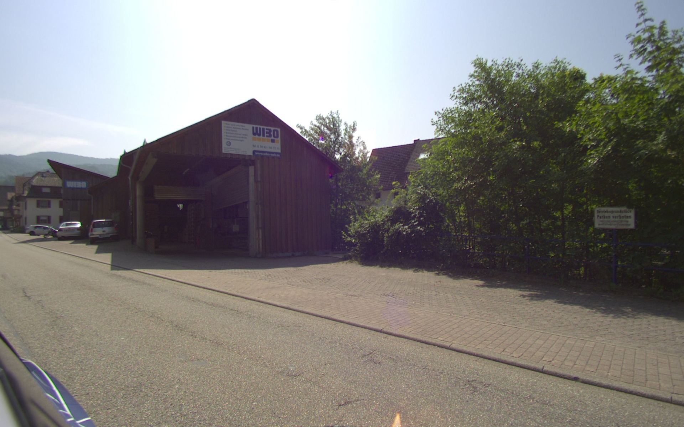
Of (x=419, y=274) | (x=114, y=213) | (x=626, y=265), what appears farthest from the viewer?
(x=114, y=213)

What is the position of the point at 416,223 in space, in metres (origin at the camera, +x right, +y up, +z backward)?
(2.91, -0.40, -12.94)

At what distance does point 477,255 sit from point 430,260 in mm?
1656

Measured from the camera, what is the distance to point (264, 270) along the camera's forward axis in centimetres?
1150

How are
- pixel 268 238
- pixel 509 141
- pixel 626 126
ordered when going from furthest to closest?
pixel 268 238, pixel 509 141, pixel 626 126

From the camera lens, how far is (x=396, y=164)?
42.8 metres

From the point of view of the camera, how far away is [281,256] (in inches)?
720

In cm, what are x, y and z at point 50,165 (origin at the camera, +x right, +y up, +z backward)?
(-2738, 430, -3394)

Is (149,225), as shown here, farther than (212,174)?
Yes

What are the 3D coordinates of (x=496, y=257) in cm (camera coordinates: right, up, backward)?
(512, -141, -1139)

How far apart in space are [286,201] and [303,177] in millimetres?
1688

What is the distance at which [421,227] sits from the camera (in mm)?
13002

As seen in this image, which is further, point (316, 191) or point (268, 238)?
point (316, 191)

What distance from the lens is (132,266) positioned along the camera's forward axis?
41.0 ft

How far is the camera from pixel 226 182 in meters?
21.7

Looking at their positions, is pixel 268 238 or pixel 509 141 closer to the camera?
pixel 509 141

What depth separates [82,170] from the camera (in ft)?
111

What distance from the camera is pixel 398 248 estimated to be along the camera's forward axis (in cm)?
1355

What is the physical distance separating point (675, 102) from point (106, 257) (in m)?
19.2

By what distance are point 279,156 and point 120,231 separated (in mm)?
18247

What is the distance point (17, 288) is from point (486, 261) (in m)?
12.5

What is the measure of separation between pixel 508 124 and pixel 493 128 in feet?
1.31

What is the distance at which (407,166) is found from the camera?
41.9 metres
